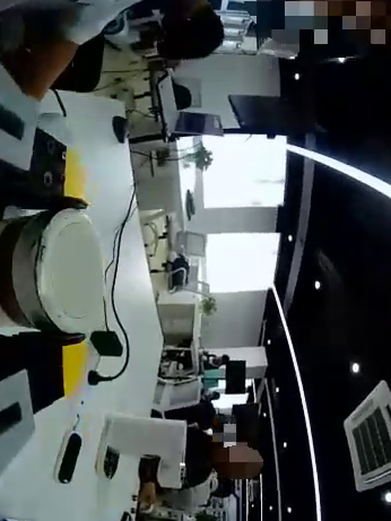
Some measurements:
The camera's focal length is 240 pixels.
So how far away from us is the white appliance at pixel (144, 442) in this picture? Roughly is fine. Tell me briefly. Maybe 0.5 m.
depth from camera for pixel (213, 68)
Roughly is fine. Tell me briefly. Roughly 3.3 m from the viewpoint.
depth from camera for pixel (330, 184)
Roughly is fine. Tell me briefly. About 3.3 m from the camera.
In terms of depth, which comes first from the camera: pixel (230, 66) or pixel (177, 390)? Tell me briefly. Pixel (177, 390), by the look of it.
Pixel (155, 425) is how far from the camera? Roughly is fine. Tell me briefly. Maybe 0.5 m.
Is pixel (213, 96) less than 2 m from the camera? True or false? false
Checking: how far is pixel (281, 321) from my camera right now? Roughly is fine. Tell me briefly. Approximately 5.5 m.
